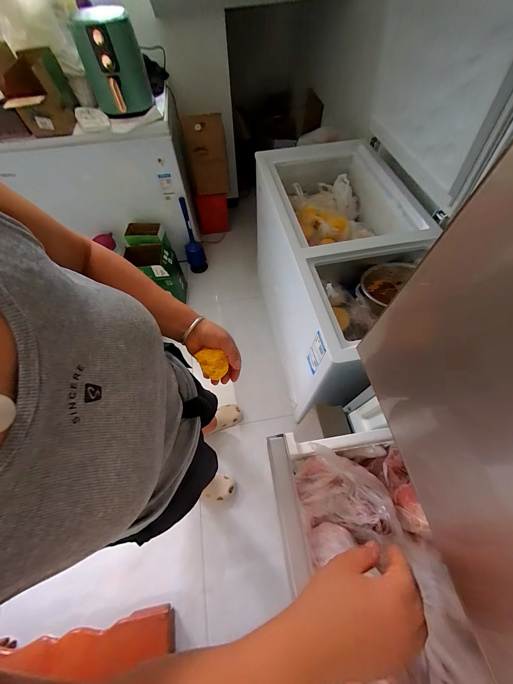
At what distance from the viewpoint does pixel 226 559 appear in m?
1.069

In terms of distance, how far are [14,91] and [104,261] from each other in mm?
1276

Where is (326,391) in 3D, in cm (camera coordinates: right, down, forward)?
(17.8, 12.4, 65.0)

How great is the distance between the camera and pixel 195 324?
43.9cm

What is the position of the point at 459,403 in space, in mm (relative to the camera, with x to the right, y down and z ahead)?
(438, 131, 551)

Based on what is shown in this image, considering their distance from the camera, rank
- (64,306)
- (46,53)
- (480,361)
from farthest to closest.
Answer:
(46,53)
(480,361)
(64,306)

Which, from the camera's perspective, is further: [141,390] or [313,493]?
[313,493]

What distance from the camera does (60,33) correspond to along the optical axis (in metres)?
1.028

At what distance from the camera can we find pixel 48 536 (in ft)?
0.602

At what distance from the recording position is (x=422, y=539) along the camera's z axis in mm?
346

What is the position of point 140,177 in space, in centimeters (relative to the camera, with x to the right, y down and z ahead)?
(-61.9, -88.5, 132.6)

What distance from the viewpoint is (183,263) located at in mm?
1784

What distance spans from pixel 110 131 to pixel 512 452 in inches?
72.49

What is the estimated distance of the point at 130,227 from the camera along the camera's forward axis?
1.460 metres

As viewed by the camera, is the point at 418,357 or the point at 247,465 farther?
the point at 247,465

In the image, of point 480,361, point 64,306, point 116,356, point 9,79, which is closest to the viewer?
point 64,306

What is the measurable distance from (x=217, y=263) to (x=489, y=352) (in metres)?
1.646

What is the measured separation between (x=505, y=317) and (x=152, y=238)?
1545 mm

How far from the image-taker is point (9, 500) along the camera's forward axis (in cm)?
16.3

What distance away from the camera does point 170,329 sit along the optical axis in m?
0.438

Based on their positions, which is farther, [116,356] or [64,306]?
[116,356]

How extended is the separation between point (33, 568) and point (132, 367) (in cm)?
15.9

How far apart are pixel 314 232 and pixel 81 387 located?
1097 mm
